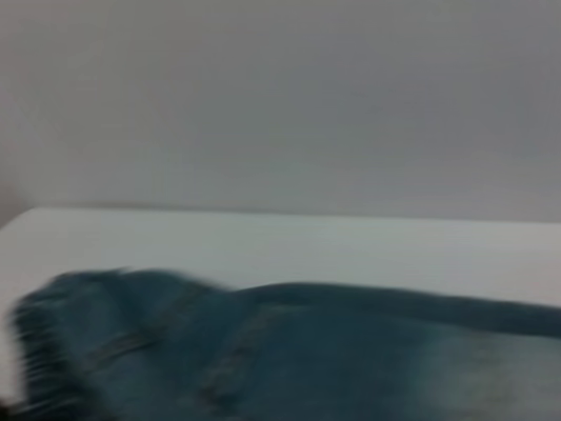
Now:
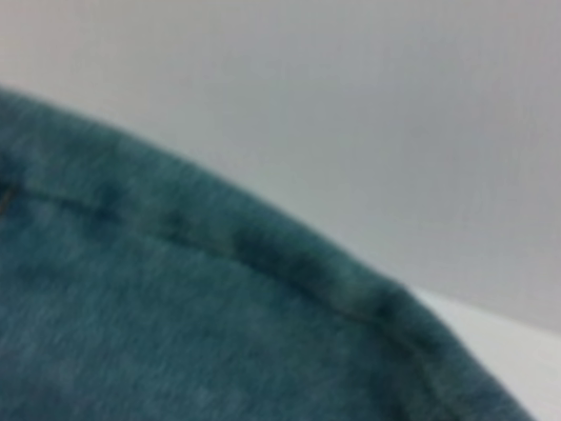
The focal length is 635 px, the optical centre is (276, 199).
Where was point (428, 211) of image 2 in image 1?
[539, 162]
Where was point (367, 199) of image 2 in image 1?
[481, 168]
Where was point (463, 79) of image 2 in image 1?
[528, 45]
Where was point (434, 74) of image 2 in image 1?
[501, 49]
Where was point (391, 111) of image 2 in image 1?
[475, 89]
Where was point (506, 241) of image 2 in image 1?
out of view
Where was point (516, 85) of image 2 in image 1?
out of view
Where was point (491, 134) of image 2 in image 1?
out of view
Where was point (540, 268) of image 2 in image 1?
out of view
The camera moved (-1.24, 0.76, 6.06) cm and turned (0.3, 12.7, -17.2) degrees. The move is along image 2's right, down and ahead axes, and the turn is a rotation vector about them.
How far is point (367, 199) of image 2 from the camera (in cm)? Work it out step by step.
Match in image 1: (481, 168)
Lens distortion: small
With the camera's turn undone = (481, 168) rotated by (-0.3, -12.7, 17.2) degrees = (335, 211)
Disparity in x = 335 - 367 = -32 px
Pixels from centre = 335 - 276 = 59 px
Depth = (focal length · move right - pixels from centre · move ahead) / disparity = (635 · (-1.24) - 59 · 6.06) / (-32) = (-787.4 - 357.54) / (-32) = -1144.94 / (-32) = 35.8 cm
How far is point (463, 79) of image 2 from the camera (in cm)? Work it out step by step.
Match in image 1: (528, 45)
Lens distortion: small
With the camera's turn undone = (528, 45) rotated by (-0.3, -12.7, 17.2) degrees = (408, 114)
Disparity in x = 408 - 463 = -55 px
Pixels from centre = 408 - 276 = 132 px
Depth = (focal length · move right - pixels from centre · move ahead) / disparity = (635 · (-1.24) - 132 · 6.06) / (-55) = (-787.4 - 799.92) / (-55) = -1587.32 / (-55) = 28.9 cm
